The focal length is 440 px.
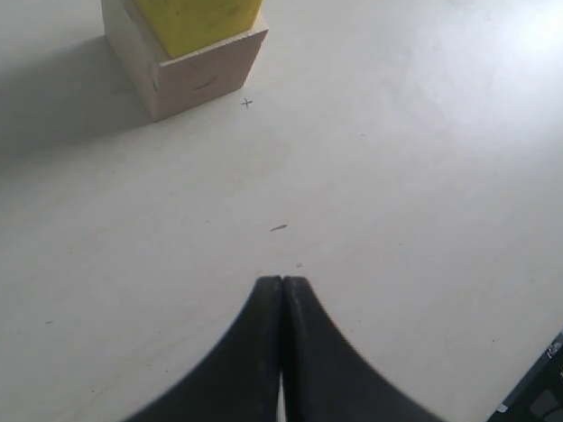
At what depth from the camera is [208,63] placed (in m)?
0.287

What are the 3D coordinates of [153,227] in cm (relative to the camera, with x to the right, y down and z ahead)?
(-9.1, 1.2, 31.7)

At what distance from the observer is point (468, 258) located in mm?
388

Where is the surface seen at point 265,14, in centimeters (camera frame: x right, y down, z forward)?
(-1.4, -17.3, 38.7)

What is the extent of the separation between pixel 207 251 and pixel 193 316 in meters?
0.046

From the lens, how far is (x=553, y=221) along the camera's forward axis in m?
0.425

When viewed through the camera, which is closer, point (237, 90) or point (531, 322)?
point (237, 90)

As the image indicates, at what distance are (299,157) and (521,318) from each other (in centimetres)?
23.6

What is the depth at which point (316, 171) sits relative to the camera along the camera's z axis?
0.365 meters

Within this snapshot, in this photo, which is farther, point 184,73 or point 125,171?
point 125,171

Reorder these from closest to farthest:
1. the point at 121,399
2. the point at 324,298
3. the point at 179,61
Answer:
the point at 179,61
the point at 121,399
the point at 324,298

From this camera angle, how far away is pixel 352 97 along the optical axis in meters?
0.392

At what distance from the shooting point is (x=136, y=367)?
0.294m

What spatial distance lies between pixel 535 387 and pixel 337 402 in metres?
0.395

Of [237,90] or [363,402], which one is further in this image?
[237,90]

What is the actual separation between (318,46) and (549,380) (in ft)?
1.156

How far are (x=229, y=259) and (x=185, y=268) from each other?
32mm

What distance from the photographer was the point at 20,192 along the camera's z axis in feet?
0.976

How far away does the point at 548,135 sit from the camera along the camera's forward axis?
1.476 ft

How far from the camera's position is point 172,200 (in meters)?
0.325

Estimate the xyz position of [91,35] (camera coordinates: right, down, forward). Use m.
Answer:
(-0.145, -0.134, 0.337)

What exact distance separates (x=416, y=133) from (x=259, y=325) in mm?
351

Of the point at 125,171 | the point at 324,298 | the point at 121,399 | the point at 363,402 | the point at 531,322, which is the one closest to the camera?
the point at 363,402
